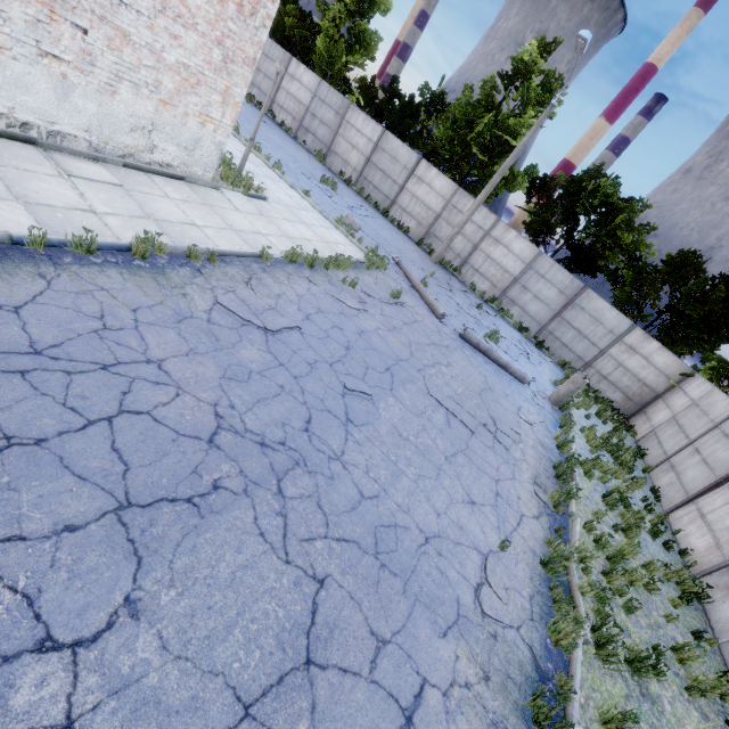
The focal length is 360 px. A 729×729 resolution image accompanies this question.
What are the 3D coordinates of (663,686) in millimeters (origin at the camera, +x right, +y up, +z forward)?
(4672, -5028, 5695)

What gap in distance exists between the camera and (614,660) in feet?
18.0

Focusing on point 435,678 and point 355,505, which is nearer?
point 435,678

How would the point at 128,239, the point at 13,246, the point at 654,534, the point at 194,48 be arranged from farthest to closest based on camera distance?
the point at 654,534 → the point at 194,48 → the point at 128,239 → the point at 13,246

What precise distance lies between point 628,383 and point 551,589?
55.7 feet

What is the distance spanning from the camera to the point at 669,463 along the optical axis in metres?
13.4

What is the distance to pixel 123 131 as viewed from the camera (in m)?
7.66

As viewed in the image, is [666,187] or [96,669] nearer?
[96,669]

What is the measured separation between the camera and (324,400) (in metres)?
6.05

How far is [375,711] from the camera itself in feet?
10.7

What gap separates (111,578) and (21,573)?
0.57 meters

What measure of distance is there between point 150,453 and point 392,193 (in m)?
22.0

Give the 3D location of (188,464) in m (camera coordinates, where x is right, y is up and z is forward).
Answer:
(-1.90, -1.08, 3.94)

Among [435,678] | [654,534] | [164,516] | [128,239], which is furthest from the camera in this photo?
[654,534]

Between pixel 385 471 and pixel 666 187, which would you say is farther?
pixel 666 187

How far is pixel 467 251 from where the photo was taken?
20969 millimetres

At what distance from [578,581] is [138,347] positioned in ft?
25.4

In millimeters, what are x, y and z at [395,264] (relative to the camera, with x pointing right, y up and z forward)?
(1314, 4181, 15289)

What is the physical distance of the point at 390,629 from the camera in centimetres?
388

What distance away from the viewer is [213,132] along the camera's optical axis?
357 inches

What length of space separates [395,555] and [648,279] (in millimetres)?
21443

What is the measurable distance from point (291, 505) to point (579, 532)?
6.66m

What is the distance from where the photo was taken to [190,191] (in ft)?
29.5
